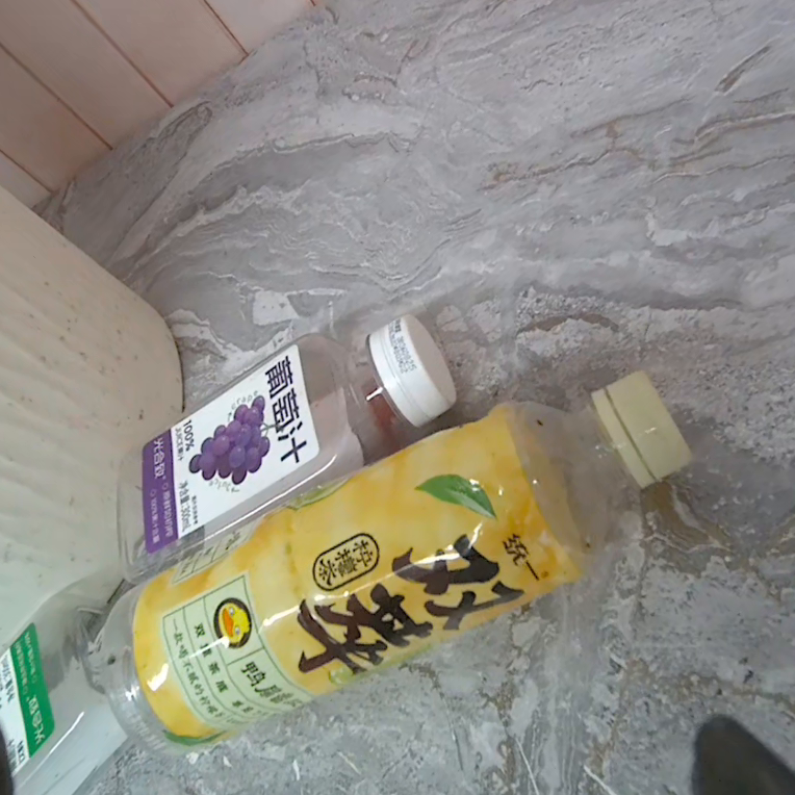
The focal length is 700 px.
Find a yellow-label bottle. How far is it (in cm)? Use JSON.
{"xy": [456, 531], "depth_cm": 20.4}
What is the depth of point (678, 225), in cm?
26.8
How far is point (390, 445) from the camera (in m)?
0.278
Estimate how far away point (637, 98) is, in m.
0.302
